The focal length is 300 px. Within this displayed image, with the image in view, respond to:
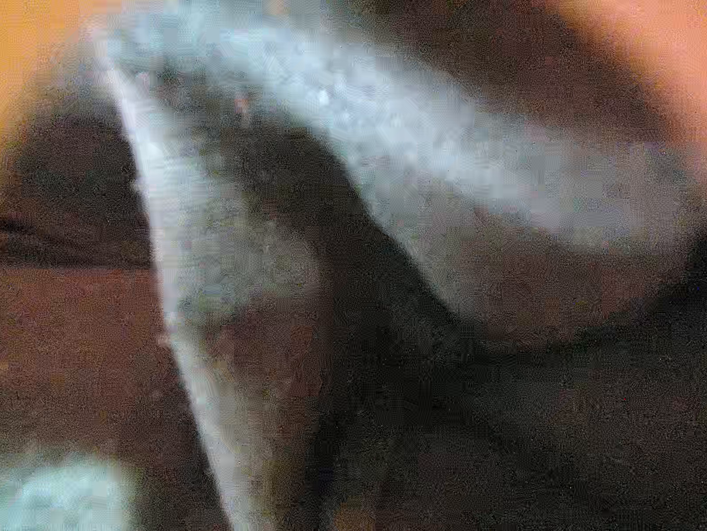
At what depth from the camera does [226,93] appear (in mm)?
54

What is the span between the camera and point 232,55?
5.3cm

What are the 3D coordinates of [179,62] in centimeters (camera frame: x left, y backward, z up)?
(3.2, -5.3, 3.4)

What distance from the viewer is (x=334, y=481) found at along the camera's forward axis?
6.8 centimetres

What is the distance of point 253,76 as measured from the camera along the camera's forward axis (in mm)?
53

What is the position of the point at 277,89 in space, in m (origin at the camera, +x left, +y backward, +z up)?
(0.014, -0.053, 0.030)

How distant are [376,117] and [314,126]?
12mm

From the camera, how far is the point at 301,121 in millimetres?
55

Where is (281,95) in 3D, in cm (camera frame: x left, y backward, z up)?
(1.3, -5.3, 2.9)

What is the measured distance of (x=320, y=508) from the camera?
2.56 inches

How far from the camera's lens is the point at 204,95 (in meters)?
0.05

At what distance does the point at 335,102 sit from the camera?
0.174ft

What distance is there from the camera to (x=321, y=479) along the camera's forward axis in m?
0.07
